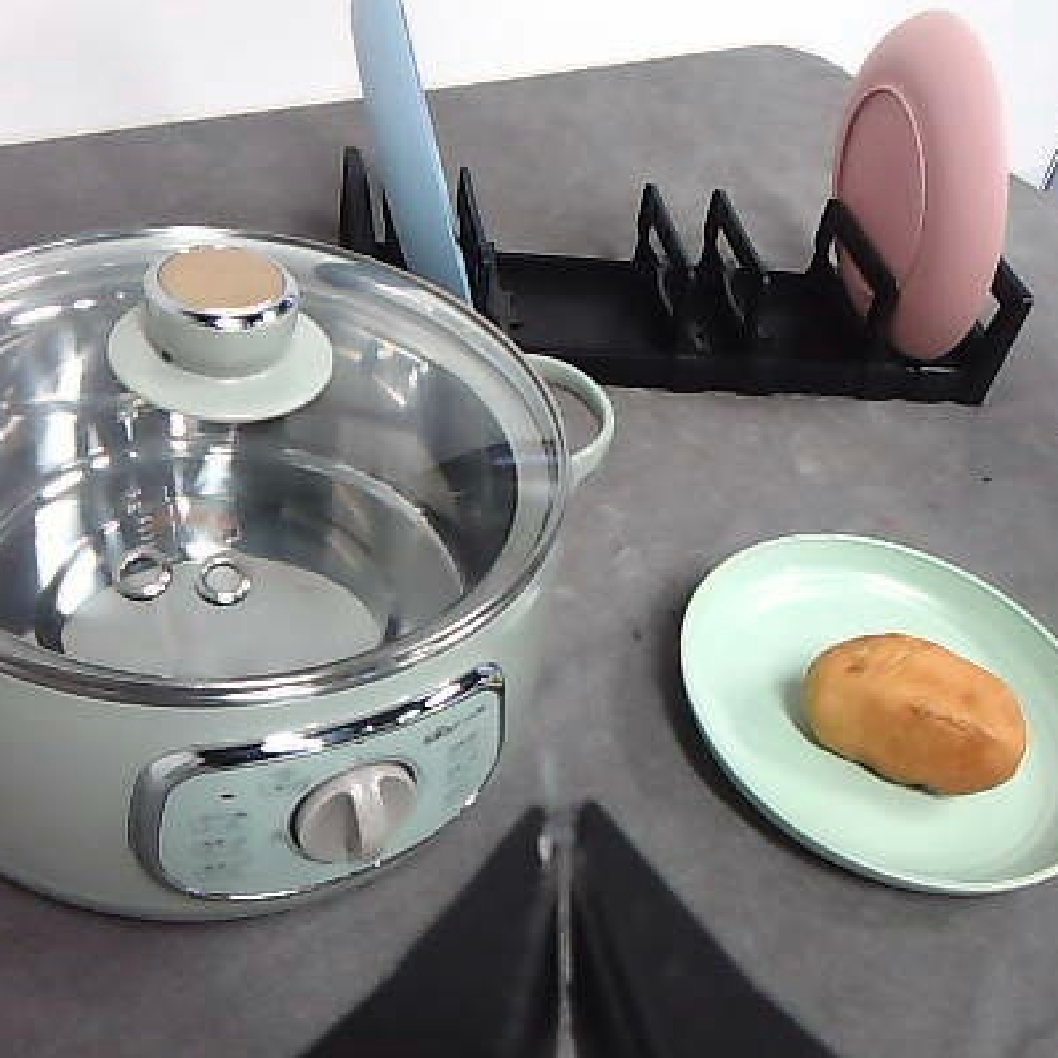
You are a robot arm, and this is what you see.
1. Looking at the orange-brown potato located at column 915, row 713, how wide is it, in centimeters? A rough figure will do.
approx. 6 cm
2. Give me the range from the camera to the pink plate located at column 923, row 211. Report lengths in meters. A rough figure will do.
approx. 0.67 m
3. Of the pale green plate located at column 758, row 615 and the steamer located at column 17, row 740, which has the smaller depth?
the steamer
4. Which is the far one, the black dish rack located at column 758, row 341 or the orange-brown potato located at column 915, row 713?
the black dish rack
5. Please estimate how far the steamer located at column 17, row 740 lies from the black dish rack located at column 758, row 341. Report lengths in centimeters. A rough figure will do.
approx. 52 cm
